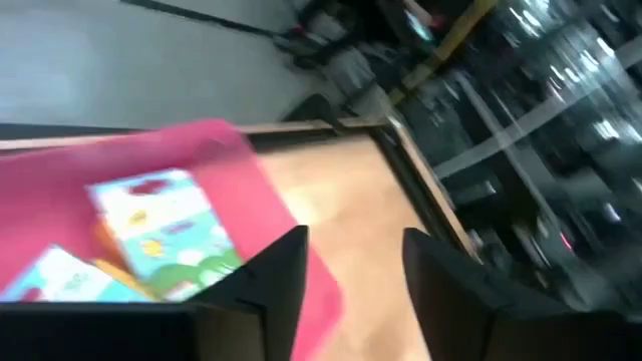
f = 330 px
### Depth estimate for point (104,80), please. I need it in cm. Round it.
approximately 123 cm

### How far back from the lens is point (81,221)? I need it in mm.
approximately 218 mm

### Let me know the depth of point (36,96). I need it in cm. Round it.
approximately 103 cm

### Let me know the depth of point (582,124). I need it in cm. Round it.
approximately 90 cm

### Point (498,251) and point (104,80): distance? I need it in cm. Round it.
approximately 144 cm

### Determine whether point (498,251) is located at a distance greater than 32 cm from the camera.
yes

